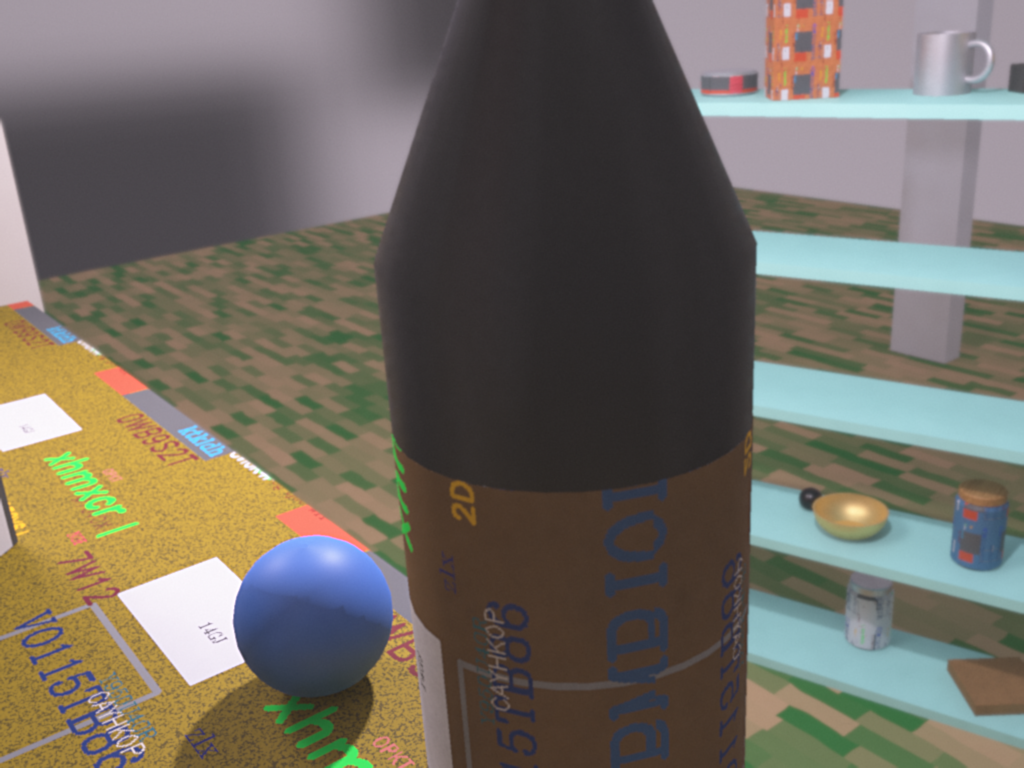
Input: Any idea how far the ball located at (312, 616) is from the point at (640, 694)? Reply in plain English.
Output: roughly 172 mm
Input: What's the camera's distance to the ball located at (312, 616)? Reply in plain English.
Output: I'd estimate 347 mm.
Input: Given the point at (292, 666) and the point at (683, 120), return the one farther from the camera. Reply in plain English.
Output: Farther: the point at (292, 666)
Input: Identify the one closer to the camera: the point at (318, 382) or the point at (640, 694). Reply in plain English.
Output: The point at (640, 694), it seems.
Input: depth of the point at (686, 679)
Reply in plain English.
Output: I'd say 206 mm.
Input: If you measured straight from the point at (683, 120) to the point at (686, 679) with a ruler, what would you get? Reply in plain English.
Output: It's about 108 mm.
